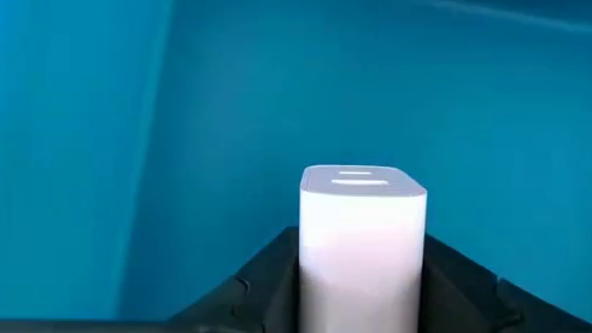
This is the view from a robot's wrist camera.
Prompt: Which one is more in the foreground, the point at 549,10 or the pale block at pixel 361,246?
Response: the pale block at pixel 361,246

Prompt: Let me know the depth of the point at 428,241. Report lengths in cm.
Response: 9.2 cm

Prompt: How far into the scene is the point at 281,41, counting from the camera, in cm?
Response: 14.4 cm

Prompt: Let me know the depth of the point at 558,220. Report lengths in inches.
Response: 5.6 in

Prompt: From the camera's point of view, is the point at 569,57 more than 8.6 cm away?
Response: yes

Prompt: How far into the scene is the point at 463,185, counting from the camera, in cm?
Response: 14.2 cm

